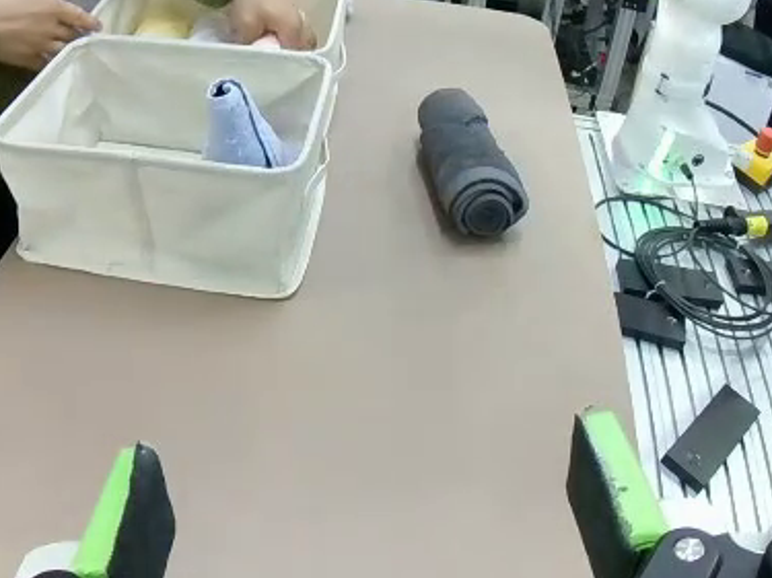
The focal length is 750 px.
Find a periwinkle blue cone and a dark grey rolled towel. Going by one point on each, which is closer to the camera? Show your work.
Periwinkle blue cone: pixel (241, 124), depth ≈ 58.8 cm
Dark grey rolled towel: pixel (472, 161), depth ≈ 72.1 cm
Depths: 58.8 < 72.1
Closer: periwinkle blue cone
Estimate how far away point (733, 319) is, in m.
0.829
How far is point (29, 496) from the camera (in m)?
0.501
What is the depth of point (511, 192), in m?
0.703
